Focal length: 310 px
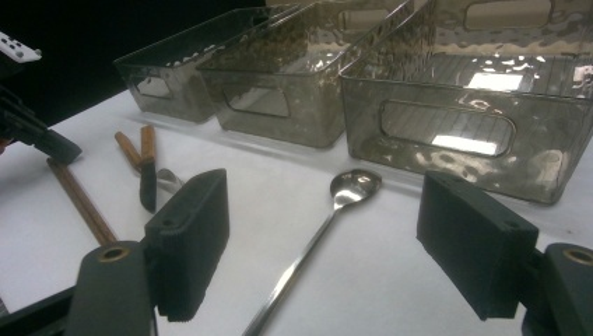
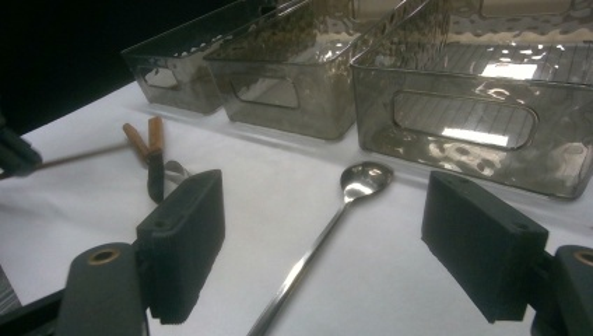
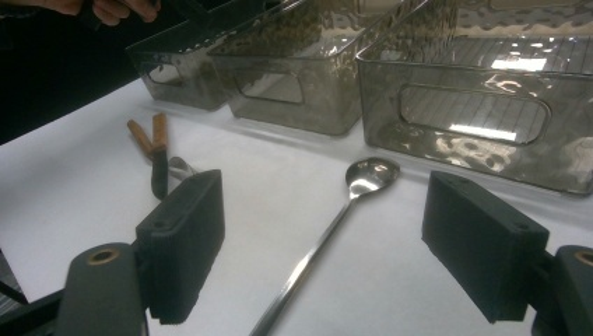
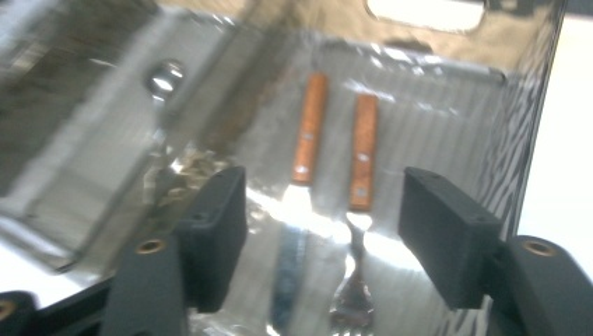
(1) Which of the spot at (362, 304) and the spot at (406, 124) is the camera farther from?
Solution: spot at (406, 124)
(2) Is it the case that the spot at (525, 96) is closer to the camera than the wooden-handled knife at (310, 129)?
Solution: yes
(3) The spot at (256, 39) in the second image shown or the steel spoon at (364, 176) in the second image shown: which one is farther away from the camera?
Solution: spot at (256, 39) in the second image shown
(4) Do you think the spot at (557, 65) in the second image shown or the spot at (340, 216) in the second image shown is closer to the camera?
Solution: spot at (340, 216) in the second image shown
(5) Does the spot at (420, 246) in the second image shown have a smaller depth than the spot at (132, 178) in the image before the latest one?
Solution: yes
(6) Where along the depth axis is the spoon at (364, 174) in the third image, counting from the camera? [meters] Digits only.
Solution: 0.236
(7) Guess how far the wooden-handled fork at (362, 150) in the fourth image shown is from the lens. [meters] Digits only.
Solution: 0.218
